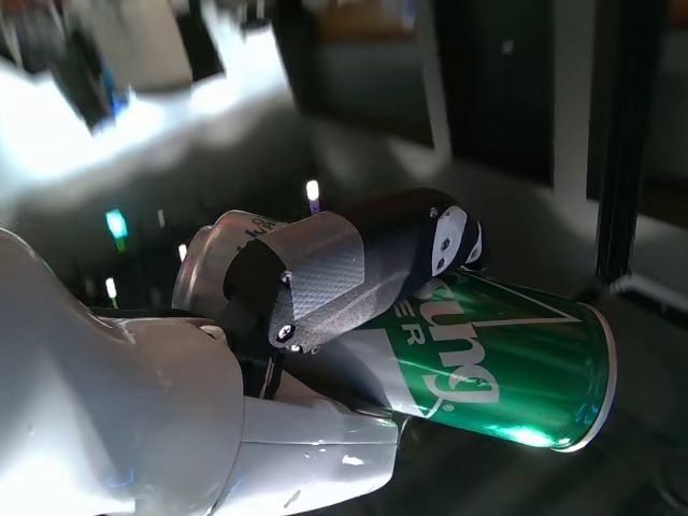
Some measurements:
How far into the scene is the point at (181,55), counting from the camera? 1.53 m.
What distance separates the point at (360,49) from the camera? 3.93 m.
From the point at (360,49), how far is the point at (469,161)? 1.61 m.
